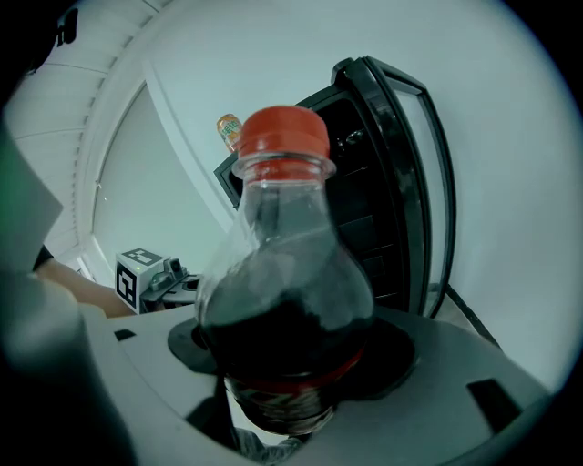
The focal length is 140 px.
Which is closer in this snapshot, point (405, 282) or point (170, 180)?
point (405, 282)

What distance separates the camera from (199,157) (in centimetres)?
64.4

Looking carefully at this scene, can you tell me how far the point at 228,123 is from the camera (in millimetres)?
283

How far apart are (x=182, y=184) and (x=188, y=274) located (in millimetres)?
805

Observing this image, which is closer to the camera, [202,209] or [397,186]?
[397,186]

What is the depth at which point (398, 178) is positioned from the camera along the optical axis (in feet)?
0.631

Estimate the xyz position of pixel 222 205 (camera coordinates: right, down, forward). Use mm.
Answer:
(-402, -158, 749)

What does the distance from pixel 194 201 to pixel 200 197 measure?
6.7 cm

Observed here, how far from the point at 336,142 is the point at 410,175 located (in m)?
0.173

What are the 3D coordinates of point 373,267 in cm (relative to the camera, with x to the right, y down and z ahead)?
(44.6, 19.0, 67.0)

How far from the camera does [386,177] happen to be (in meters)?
0.220

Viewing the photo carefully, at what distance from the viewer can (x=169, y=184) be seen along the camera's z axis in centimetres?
71.3

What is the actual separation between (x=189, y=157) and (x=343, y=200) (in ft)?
2.862

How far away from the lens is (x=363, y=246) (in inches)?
24.46

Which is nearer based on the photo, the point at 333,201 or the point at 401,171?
the point at 401,171

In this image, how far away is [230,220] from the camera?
0.783m

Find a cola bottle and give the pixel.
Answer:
(287, 299)

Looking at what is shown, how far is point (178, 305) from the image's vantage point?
0.131m
